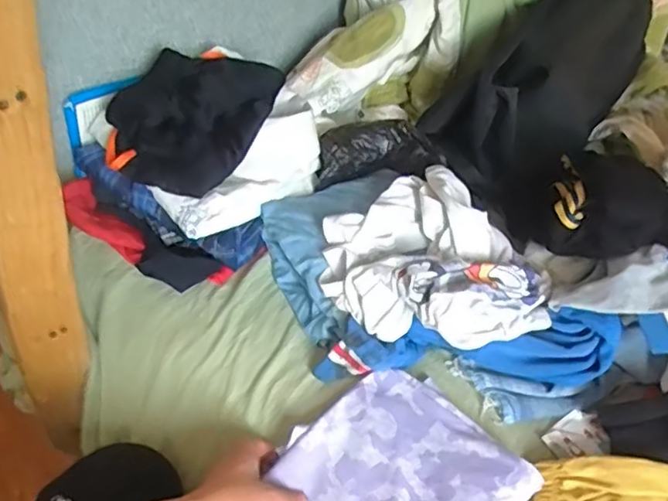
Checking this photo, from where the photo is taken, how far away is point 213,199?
716mm

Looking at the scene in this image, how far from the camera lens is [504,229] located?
2.921 ft

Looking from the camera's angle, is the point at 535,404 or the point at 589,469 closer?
the point at 589,469

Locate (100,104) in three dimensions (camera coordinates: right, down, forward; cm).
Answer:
(-30.0, -18.7, 79.8)

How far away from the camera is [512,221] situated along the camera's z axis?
88.1cm

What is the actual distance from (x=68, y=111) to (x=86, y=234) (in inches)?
6.28

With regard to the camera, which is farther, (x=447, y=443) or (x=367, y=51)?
(x=367, y=51)

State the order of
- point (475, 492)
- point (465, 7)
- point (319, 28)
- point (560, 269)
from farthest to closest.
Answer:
point (319, 28), point (465, 7), point (560, 269), point (475, 492)

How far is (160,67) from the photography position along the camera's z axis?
789 mm

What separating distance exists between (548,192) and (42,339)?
0.642 m

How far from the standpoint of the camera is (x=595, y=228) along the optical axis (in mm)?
706

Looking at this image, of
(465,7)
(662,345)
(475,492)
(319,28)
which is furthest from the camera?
(319,28)

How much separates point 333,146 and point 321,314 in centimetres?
22.8

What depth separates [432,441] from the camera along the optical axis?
61.2 centimetres

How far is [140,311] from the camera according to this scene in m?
0.719

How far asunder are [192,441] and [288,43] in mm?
634

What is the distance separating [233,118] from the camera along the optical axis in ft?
2.536

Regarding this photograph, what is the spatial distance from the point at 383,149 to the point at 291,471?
433 mm

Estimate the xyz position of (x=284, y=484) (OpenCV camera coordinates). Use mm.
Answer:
(-46, 217, 575)

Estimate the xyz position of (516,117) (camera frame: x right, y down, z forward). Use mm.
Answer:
(243, -178, 829)

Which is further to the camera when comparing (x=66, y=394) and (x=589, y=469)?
(x=66, y=394)

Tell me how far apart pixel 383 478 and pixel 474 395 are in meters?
0.142

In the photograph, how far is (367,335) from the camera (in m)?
0.655
